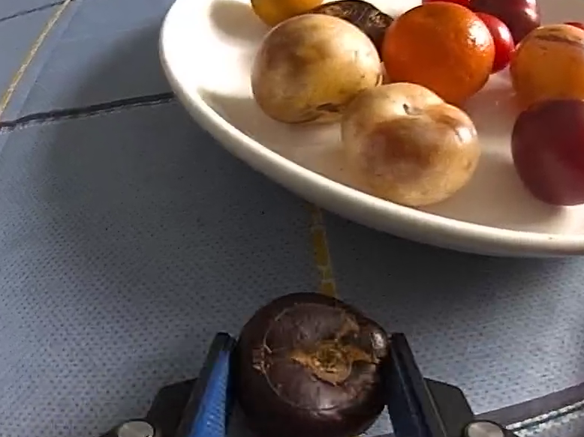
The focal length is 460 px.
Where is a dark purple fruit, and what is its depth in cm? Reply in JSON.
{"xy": [308, 353], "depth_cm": 10.8}
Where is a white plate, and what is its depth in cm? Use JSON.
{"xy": [212, 34], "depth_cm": 19.9}
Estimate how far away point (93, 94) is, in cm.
21.0
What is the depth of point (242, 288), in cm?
14.3
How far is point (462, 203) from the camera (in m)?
0.152
